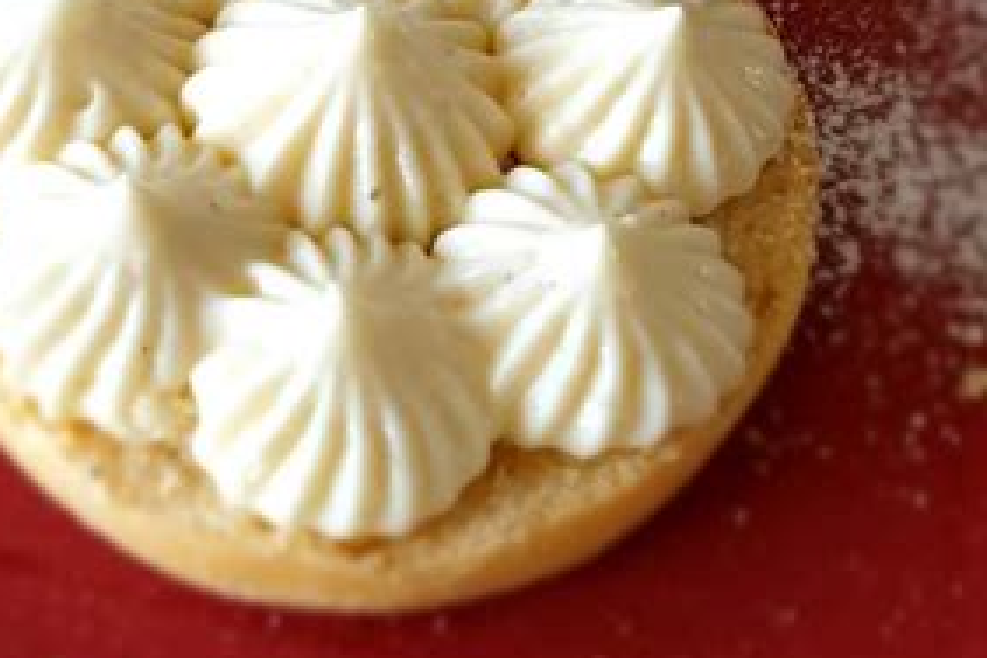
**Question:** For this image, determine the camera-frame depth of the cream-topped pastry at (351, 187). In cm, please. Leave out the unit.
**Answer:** 34

